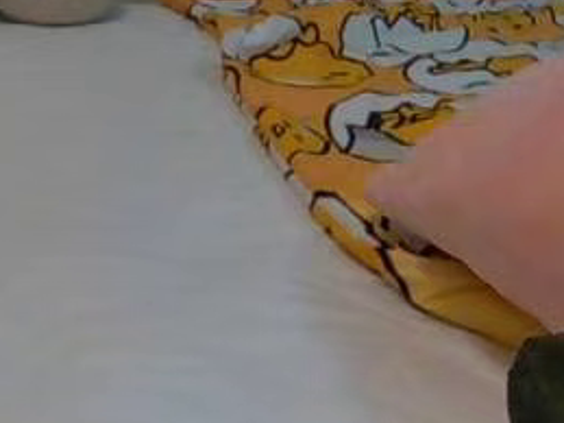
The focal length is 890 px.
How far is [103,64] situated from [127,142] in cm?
26.0

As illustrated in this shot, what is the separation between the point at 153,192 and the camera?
658 millimetres

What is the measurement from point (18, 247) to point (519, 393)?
0.49 meters

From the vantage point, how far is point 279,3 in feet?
4.09

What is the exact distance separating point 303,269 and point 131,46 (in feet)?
1.87

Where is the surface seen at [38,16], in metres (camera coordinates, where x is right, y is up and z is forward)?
(-0.309, 0.247, 1.120)

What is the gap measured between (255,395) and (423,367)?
94 millimetres

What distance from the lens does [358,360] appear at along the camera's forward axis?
1.542 ft

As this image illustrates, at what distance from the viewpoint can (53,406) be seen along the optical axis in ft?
1.34

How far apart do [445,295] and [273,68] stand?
1.546ft

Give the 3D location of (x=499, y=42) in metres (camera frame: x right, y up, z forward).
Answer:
(0.253, 0.195, 1.102)

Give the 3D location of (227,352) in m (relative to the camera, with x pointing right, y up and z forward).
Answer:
(-0.028, -0.075, 0.465)

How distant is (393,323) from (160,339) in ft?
0.43

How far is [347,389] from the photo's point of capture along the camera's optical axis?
17.54 inches

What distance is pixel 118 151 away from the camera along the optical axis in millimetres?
730

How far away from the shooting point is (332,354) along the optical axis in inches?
18.60

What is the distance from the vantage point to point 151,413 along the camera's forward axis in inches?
16.14

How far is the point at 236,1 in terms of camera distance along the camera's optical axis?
1.25 metres
